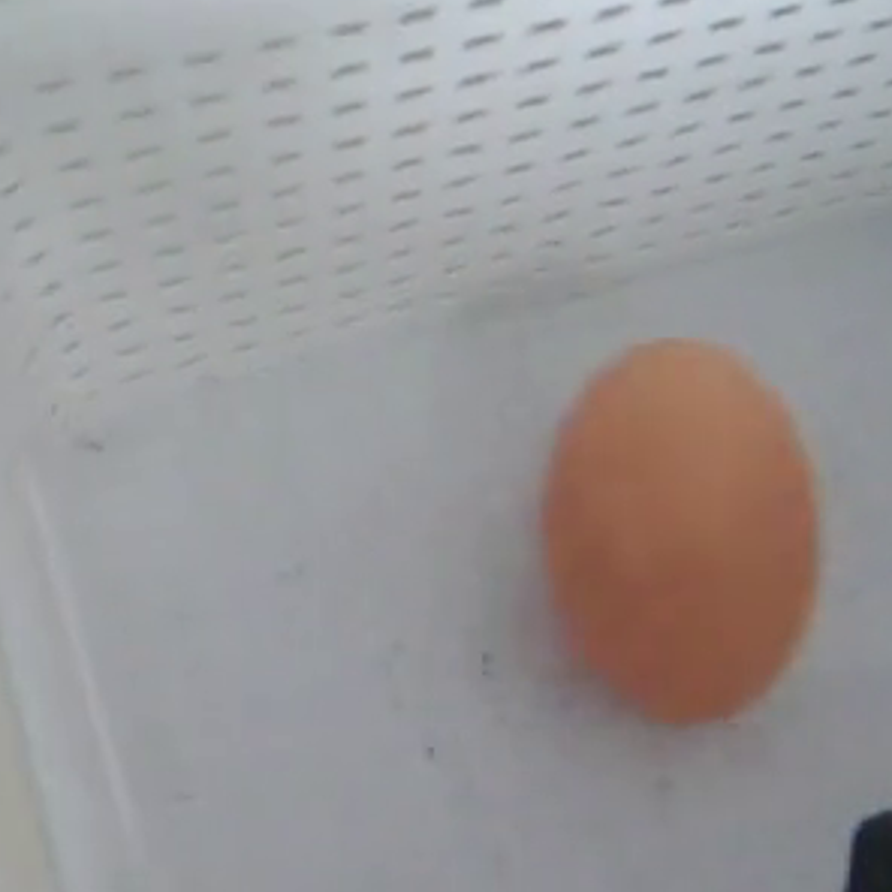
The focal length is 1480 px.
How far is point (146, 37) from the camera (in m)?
0.18
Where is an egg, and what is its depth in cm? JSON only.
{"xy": [679, 528], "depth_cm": 21.8}
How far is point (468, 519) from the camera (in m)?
0.25
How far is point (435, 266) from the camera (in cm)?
24.4
